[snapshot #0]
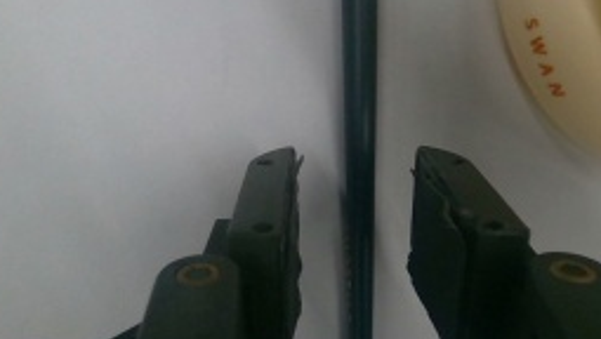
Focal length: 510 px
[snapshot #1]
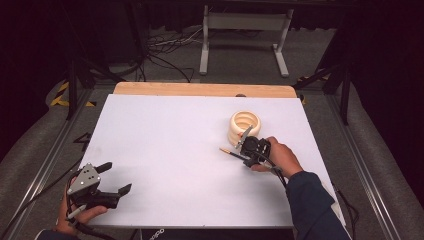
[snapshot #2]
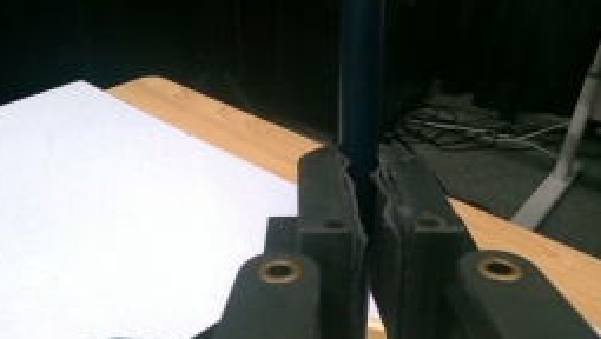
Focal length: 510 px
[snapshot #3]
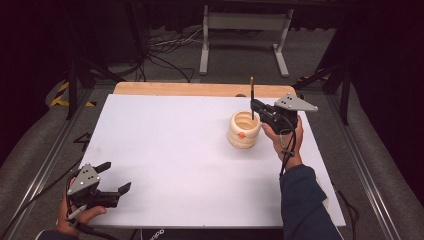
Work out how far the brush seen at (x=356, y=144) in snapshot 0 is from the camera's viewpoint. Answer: Roughly 11.4 cm
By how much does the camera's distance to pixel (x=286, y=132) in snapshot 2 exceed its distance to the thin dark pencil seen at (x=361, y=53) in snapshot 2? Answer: Roughly 46.7 cm
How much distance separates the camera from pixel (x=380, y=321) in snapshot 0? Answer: Roughly 12.4 cm
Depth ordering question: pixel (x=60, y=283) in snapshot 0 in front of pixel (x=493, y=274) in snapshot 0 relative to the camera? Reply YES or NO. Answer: NO
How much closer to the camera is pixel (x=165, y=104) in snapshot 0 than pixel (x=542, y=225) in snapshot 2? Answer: 138.0 cm
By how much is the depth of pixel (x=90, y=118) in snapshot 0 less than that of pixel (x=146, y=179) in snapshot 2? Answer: 33.0 cm
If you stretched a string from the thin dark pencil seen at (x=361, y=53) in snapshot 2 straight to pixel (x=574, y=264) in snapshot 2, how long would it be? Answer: Roughly 38.9 cm
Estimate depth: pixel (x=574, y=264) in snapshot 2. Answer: Roughly 40.7 cm
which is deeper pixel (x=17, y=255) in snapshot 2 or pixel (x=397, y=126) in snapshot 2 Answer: Pixel (x=397, y=126) in snapshot 2
